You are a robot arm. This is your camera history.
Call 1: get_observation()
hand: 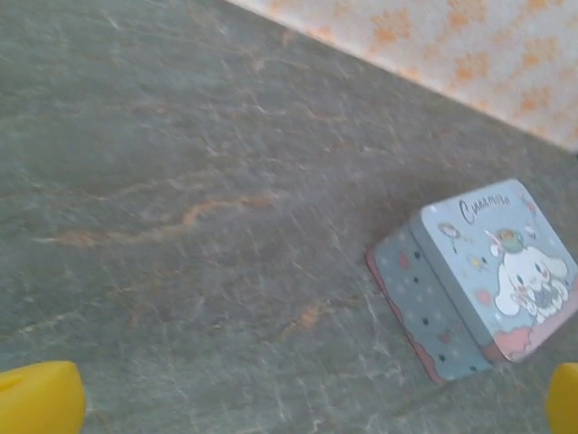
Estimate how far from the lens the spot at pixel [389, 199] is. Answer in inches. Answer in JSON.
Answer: {"estimate_in": 18.1}
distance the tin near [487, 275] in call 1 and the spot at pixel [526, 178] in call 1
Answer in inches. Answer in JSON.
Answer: {"estimate_in": 13.6}
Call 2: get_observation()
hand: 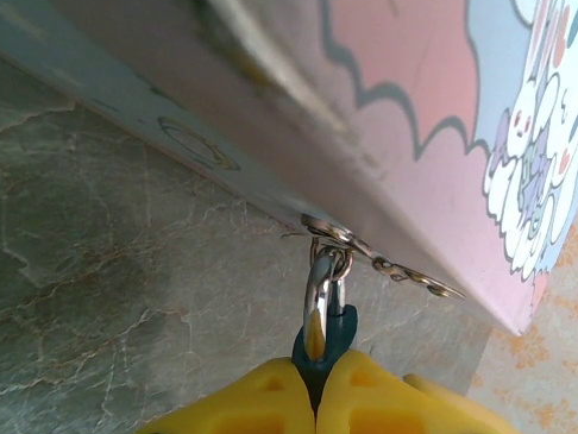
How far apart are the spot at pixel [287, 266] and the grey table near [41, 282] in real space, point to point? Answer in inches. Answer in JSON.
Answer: {"estimate_in": 3.4}
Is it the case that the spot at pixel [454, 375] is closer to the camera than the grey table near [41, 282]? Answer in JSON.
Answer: {"estimate": false}
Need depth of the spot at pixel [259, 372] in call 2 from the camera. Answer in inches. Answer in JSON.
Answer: {"estimate_in": 3.3}
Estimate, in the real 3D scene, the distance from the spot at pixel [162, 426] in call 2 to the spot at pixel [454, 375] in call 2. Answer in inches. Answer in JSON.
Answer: {"estimate_in": 17.7}
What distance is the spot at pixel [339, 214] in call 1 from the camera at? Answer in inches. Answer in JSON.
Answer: {"estimate_in": 16.4}
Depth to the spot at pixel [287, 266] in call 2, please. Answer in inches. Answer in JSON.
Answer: {"estimate_in": 6.6}
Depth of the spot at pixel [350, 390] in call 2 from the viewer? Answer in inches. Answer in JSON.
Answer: {"estimate_in": 3.0}
